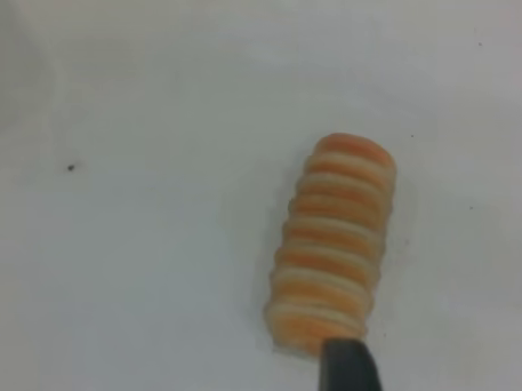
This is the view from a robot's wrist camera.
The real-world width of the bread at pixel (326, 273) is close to 6.0 centimeters.
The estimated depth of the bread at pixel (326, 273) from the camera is 40.0 centimeters.
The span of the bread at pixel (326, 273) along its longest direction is 14.2 centimeters.
